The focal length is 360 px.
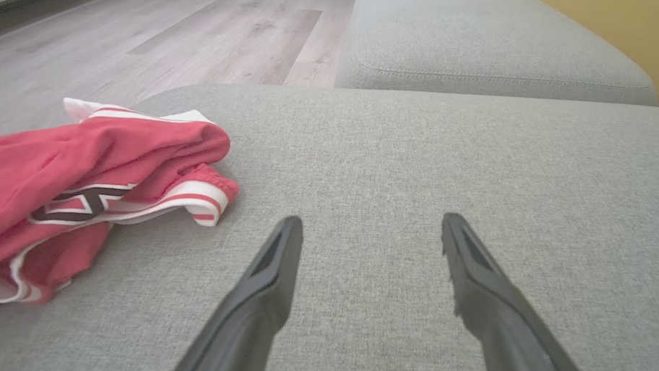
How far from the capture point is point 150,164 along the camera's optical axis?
216 mm

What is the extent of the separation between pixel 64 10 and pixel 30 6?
0.308 m

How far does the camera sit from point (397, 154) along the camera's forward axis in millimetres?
282

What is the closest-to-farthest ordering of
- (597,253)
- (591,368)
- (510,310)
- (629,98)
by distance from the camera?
(510,310) < (591,368) < (597,253) < (629,98)

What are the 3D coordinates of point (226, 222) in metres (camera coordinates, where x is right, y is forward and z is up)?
(-0.065, 0.233, -0.024)

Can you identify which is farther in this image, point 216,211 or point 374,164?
point 374,164

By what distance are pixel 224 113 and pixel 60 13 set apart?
244.4 cm

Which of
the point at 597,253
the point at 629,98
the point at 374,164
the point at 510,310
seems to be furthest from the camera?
the point at 629,98

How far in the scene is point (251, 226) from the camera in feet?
0.749

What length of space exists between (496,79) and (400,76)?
0.503ft

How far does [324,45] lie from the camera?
1.701m

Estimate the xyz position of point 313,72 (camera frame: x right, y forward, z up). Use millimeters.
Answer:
(-58, 1424, 445)

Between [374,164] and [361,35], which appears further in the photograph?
[361,35]

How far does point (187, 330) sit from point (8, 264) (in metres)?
0.090

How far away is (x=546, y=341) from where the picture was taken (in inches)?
2.30

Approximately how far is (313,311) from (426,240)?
0.079m

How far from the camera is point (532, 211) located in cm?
22.2

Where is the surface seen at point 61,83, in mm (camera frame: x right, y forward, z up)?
(-962, 1365, 367)

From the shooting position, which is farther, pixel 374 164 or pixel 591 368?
pixel 374 164

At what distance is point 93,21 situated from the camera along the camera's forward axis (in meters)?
2.017

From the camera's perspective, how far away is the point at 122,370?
0.168 meters

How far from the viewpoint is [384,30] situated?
65.8 cm

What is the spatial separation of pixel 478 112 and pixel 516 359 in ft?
1.090
